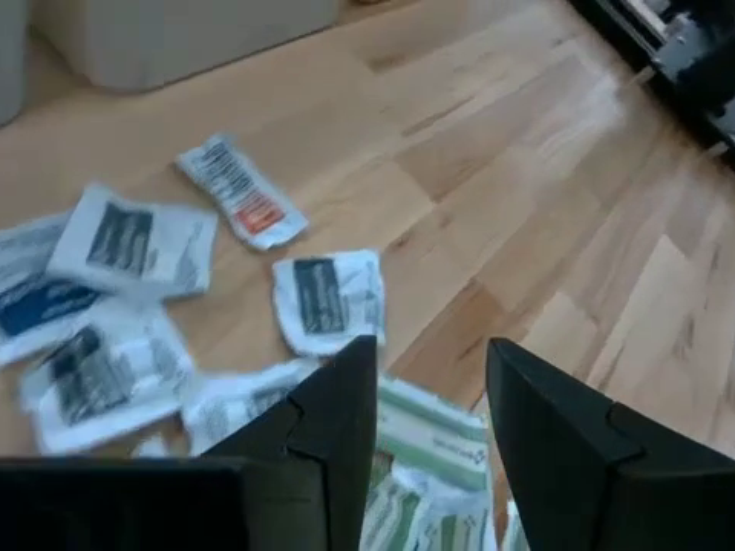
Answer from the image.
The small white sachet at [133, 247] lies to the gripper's left.
